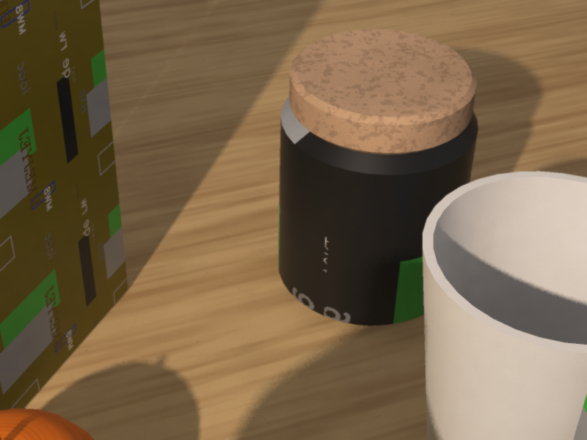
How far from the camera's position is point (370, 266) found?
1.222ft

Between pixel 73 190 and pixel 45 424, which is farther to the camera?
pixel 73 190

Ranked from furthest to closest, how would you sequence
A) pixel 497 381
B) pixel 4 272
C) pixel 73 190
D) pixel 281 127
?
1. pixel 281 127
2. pixel 73 190
3. pixel 4 272
4. pixel 497 381

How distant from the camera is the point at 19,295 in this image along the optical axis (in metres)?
0.338

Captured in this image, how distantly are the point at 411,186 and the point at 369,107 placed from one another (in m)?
0.031

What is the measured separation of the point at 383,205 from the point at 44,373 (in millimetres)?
135

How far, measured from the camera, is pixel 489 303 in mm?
335

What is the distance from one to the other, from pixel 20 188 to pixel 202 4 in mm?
318

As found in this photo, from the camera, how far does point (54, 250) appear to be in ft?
1.150

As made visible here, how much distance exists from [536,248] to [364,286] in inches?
2.96

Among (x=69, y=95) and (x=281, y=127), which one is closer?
(x=69, y=95)

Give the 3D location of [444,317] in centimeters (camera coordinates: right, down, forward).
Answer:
(4.1, 2.6, 27.7)

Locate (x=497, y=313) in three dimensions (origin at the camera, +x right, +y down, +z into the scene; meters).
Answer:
(0.067, 0.031, 0.338)

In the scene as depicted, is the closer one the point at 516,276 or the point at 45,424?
the point at 45,424

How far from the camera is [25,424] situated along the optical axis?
286 mm

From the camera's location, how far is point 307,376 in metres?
0.377

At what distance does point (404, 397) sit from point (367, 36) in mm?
134

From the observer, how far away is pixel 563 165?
489mm

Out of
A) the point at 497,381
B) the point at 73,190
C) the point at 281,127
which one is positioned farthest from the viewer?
the point at 281,127

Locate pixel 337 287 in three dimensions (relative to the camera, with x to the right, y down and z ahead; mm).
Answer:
(17, 25, 382)

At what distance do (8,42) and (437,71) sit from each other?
15.0cm

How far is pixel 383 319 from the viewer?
1.276 ft

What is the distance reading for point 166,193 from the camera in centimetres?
46.3
